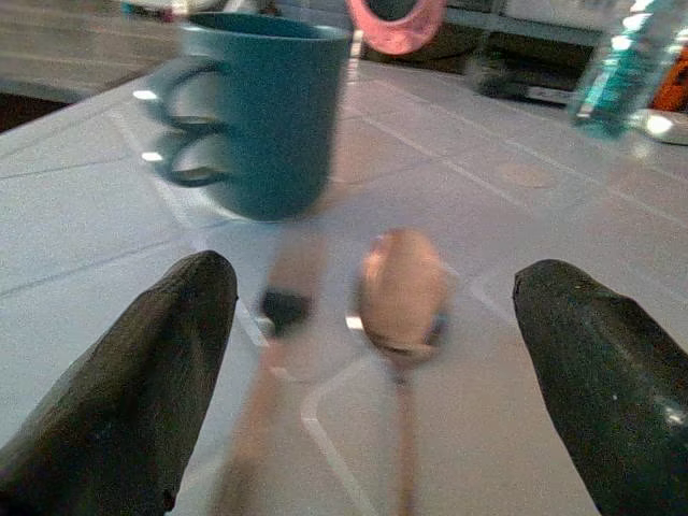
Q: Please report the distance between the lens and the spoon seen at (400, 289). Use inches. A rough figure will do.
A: 7
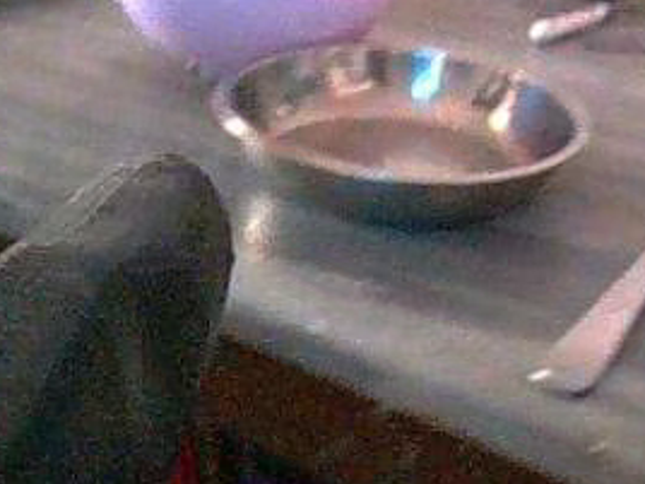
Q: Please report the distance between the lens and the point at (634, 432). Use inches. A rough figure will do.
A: 10
